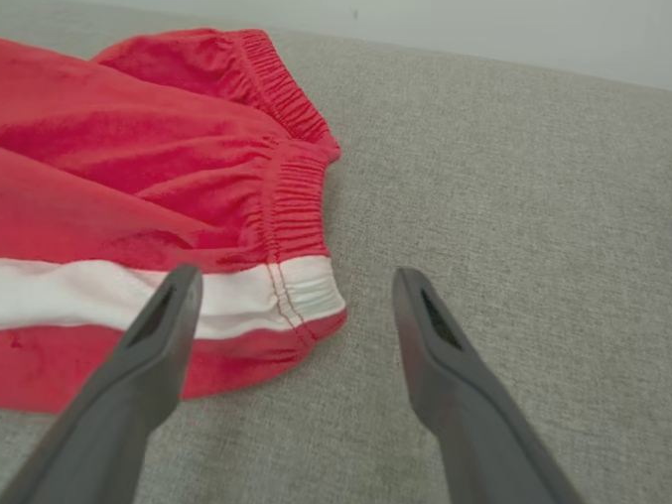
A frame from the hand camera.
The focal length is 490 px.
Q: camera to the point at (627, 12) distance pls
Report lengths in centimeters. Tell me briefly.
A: The point at (627, 12) is at a depth of 48.6 centimeters.
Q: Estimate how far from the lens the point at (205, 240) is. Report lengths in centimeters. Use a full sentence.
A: From the lens, the point at (205, 240) is about 14.3 centimeters away.
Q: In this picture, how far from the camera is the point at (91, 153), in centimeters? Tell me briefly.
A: The point at (91, 153) is at a depth of 16.4 centimeters.
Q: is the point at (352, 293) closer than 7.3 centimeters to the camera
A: No
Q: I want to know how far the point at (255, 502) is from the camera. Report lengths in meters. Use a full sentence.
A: The range from the camera to the point at (255, 502) is 0.145 meters.
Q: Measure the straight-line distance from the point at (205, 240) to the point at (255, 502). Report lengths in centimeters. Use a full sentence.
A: The direct distance between the point at (205, 240) and the point at (255, 502) works out to 7.7 centimeters.
